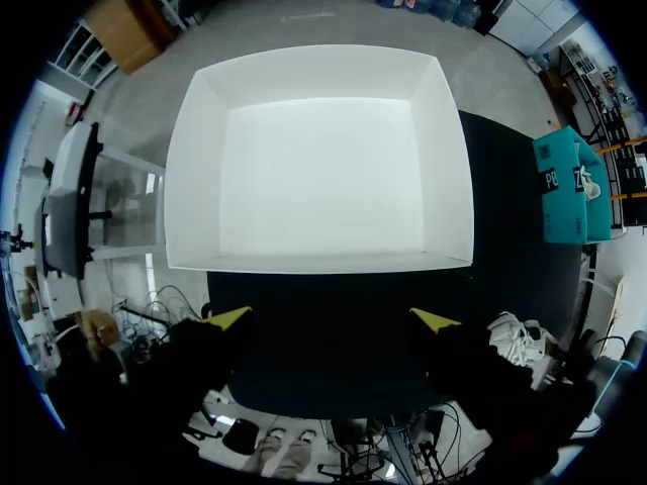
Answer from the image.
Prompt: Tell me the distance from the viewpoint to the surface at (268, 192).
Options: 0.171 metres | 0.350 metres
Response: 0.350 metres

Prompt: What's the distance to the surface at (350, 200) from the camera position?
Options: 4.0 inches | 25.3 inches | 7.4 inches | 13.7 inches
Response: 13.7 inches

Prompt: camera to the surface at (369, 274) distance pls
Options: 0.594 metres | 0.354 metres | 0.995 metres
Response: 0.354 metres

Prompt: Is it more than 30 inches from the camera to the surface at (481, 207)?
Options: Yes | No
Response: No

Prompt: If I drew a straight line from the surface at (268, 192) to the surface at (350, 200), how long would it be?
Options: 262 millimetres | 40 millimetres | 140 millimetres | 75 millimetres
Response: 140 millimetres

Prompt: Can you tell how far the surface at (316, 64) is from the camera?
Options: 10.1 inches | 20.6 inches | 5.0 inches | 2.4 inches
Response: 10.1 inches

